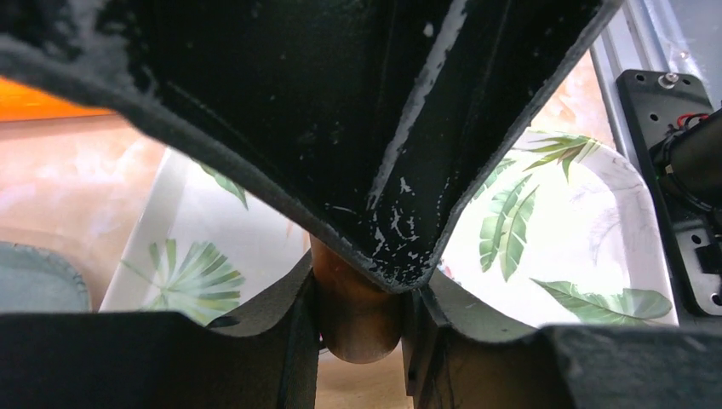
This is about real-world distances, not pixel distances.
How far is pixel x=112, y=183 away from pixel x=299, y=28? Around 236 mm
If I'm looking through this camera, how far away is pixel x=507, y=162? Around 260 mm
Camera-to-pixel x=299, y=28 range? Around 50 mm
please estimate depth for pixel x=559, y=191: Around 257 mm
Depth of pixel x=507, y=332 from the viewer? Around 63 mm
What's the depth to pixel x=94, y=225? Around 219 mm
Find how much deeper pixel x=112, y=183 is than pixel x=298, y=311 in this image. Around 149 mm
